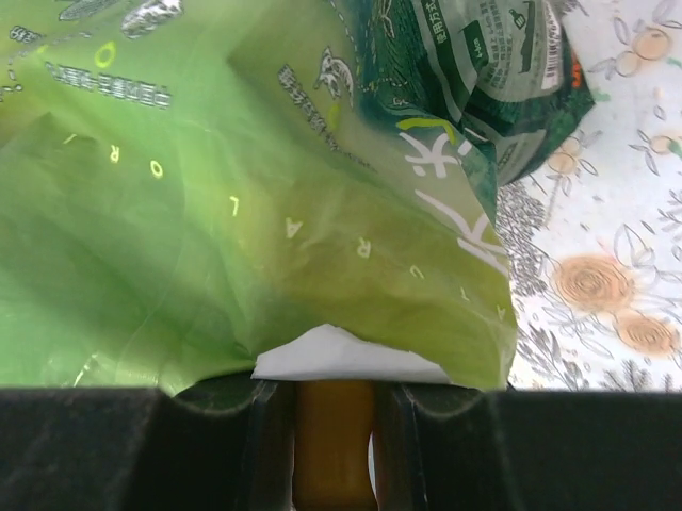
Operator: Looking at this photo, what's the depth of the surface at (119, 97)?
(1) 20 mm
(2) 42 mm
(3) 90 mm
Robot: (3)
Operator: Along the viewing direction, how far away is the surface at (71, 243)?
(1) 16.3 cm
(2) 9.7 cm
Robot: (2)
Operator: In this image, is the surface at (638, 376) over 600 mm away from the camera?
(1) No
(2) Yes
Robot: (1)
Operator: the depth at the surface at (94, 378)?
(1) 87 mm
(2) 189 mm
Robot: (1)
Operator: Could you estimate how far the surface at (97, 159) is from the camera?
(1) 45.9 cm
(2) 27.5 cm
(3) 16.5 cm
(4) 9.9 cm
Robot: (4)
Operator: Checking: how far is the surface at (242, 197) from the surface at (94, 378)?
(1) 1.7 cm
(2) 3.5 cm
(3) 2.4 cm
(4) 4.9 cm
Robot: (4)
